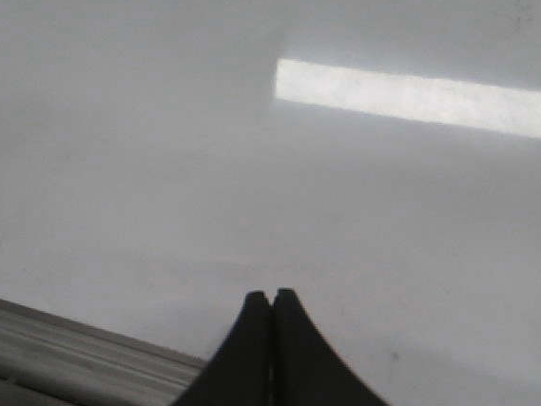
Give me the range from the camera to point (417, 159). (in cm) Leave out the unit.
18.8
In this image, is point (318, 276) over 8 cm away from the camera?
yes
Range to point (176, 386)? (in cm) Leave out the unit.
17.9
What distance separates point (111, 262) from the camera? (in cm) Leave out the unit.
19.2
Give me the range from the camera to point (462, 198). (in cm) Leave out the unit.
18.2
how far apart point (462, 198) and point (61, 291)
(in cm) Leave out the unit.
16.5
distance from camera to point (61, 291)? (in cm) Leave out the unit.
19.2
